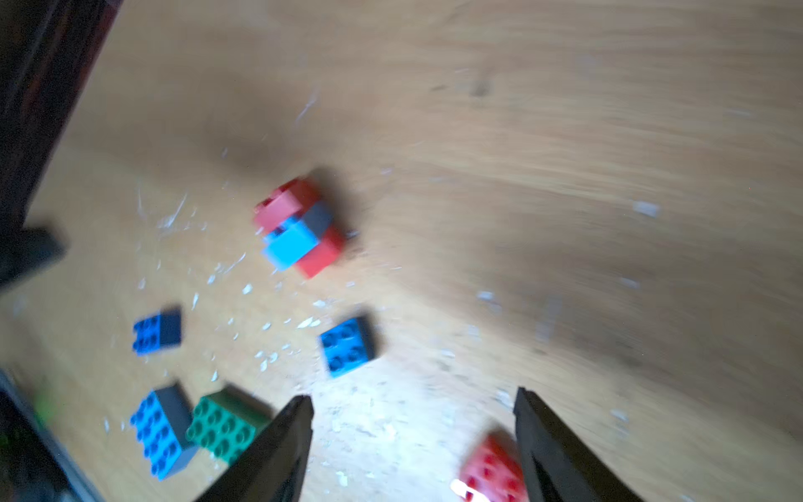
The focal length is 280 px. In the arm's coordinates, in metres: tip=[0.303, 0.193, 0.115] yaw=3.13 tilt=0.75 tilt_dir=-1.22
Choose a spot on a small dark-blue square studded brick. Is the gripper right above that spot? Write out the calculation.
Small dark-blue square studded brick: at (347, 342)
Going straight down, the gripper lands at: (455, 364)
Offset right in the image ≈ -0.075 m
Offset up in the image ≈ 0.013 m
Image right, in the arm's axes = (cos(yaw), sin(yaw)) = (cos(3.13), sin(3.13)) = (-1.000, 0.012)
Image up, in the arm's axes = (-sin(yaw), cos(yaw)) = (-0.012, -1.000)
Move = offset right × image right + offset up × image up = -0.075 × (-1.000, 0.012) + 0.013 × (-0.012, -1.000) = (0.075, -0.014) m
New position = tip + move = (0.303, 0.193) + (0.075, -0.014) = (0.378, 0.179) m
Distance to move = √(0.075² + (-0.014)²) = 0.076 m
Lined up (within 0.02 m)? 0.076 ≥ 0.02, so no
